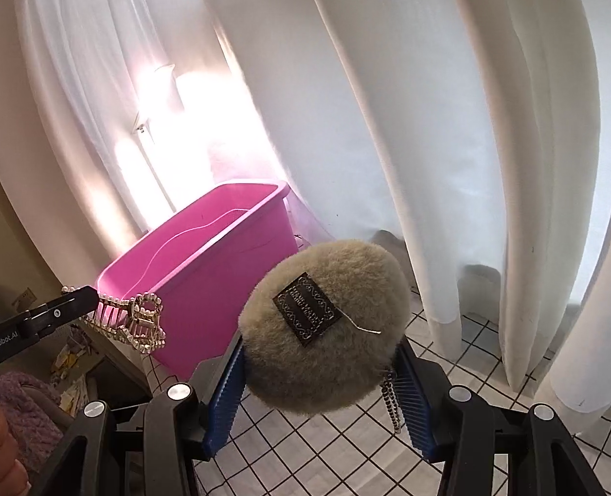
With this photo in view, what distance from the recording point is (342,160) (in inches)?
15.82

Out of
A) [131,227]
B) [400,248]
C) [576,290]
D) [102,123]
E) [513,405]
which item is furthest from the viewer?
[131,227]

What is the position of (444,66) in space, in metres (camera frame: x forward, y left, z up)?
(0.217, -0.126, 0.172)

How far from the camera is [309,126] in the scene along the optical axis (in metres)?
0.377

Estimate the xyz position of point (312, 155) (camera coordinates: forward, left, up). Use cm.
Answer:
(39.7, -0.8, 12.8)

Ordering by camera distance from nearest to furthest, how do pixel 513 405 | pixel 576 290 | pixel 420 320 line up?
1. pixel 576 290
2. pixel 513 405
3. pixel 420 320

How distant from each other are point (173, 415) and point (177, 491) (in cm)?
2.7

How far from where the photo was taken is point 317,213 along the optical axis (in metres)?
0.439

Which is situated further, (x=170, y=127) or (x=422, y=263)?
(x=170, y=127)

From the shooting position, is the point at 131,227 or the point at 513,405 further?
the point at 131,227

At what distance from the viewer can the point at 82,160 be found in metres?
0.591

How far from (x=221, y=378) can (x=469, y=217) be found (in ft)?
1.019

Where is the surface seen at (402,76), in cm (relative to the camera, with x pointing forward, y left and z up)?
(20.9, -7.8, 14.4)

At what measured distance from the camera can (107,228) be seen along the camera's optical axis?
67.1 centimetres

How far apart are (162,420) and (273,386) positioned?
0.036 m

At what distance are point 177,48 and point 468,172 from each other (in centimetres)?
55.1

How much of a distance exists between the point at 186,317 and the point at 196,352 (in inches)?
2.74

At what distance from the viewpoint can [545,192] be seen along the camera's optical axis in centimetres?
14.2

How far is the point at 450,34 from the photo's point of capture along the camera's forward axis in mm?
196

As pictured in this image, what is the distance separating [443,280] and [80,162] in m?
0.818

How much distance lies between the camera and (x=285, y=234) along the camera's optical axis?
0.491 m

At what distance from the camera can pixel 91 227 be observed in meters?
0.643

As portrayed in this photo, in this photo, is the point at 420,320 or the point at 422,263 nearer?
the point at 422,263
